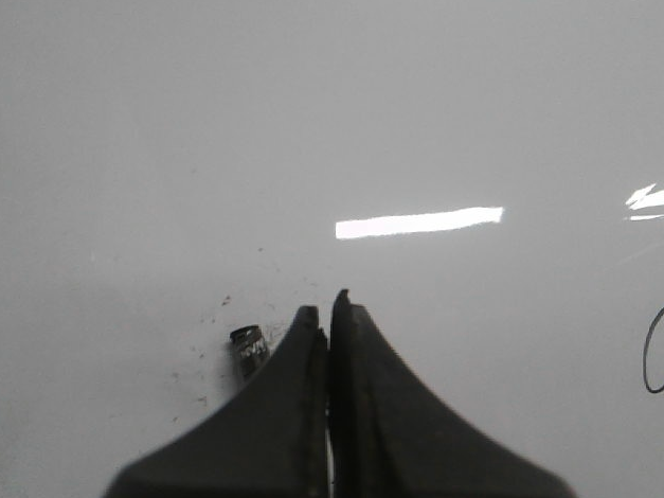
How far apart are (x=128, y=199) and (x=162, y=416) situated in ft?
0.469

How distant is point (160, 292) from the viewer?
1.130 feet

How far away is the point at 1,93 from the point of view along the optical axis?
336 mm

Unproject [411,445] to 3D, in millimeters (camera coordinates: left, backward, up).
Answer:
(-10, -65, -24)

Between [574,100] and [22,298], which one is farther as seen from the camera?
[574,100]

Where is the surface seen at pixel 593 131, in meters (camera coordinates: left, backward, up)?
(-0.183, -0.361, 0.082)

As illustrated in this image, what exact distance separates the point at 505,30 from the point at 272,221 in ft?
0.690

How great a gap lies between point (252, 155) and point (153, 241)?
0.087 m

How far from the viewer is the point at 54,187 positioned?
33.9 cm

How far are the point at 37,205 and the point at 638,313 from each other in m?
0.408

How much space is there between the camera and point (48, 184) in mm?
339

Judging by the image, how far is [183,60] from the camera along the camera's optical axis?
34.4 cm

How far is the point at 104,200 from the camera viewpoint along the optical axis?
342mm

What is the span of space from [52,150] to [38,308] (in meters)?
0.102

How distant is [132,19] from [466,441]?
36.0cm

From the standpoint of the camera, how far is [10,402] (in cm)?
33.9

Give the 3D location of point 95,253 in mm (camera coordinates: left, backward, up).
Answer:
(154, -342, -3)

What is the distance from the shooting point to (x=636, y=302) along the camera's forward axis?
36.1 centimetres

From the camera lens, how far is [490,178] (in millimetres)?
358

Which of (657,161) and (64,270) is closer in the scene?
(64,270)
